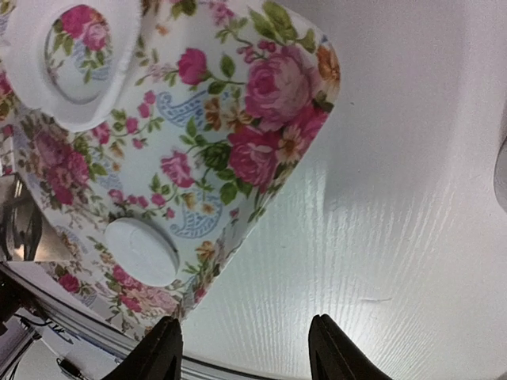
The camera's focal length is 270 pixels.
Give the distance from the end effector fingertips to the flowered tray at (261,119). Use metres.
0.081
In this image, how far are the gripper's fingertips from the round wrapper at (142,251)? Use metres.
0.092
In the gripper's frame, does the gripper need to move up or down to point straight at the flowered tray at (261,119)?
up
